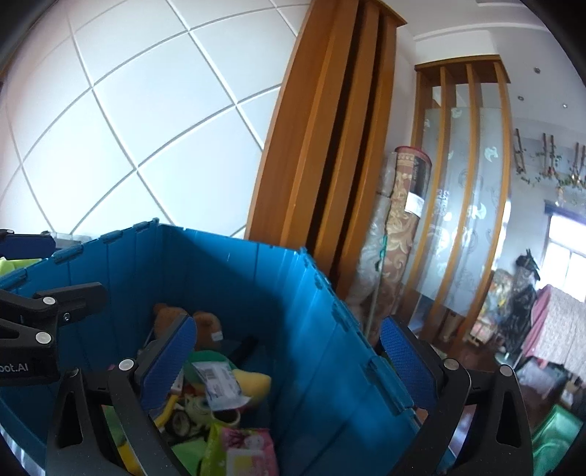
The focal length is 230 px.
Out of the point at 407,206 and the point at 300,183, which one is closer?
the point at 300,183

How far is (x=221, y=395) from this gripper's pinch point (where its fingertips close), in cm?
26.0

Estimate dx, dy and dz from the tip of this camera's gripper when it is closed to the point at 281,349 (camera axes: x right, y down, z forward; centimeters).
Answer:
(-1.8, 17.4, 31.6)

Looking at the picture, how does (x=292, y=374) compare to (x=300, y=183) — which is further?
(x=300, y=183)

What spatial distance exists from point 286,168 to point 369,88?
1.711 ft

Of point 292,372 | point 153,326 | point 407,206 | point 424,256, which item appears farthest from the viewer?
point 424,256

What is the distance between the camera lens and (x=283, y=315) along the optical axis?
0.507 meters

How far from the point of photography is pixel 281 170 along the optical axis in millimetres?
716

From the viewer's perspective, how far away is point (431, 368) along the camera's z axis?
0.064m

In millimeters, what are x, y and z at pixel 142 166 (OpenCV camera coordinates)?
(-491, -280, 604)

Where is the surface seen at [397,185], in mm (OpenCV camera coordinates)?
(512, -303, 953)

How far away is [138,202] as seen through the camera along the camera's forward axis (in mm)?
633

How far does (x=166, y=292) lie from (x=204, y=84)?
704 millimetres

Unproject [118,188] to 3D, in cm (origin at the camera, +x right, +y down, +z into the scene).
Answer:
(-57.6, -20.8, 58.4)

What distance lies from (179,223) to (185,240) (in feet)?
0.791

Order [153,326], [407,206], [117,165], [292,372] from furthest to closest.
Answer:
[407,206]
[117,165]
[153,326]
[292,372]

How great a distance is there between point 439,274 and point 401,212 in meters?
0.417

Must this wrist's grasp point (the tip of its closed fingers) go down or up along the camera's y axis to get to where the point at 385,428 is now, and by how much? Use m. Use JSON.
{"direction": "down", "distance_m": 0.092}

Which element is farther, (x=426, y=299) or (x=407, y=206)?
(x=426, y=299)

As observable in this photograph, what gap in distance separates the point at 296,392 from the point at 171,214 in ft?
2.212

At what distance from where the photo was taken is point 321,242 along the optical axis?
828mm

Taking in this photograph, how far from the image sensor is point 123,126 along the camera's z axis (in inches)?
20.59

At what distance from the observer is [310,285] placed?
38.7 cm

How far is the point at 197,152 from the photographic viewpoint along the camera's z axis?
67.6 centimetres

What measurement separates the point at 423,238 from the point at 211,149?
1088 mm

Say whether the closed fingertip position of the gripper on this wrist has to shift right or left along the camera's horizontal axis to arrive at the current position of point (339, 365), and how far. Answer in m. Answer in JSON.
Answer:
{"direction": "right", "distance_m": 0.052}

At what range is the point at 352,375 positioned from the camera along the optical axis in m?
0.183
